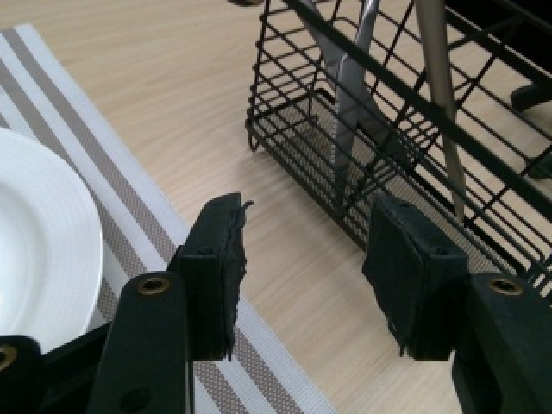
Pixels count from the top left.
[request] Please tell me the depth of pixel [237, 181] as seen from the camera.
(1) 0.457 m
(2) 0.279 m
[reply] 2
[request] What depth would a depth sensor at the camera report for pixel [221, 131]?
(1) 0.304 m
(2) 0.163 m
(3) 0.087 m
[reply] 1
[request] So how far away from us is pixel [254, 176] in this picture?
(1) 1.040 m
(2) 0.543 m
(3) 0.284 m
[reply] 3
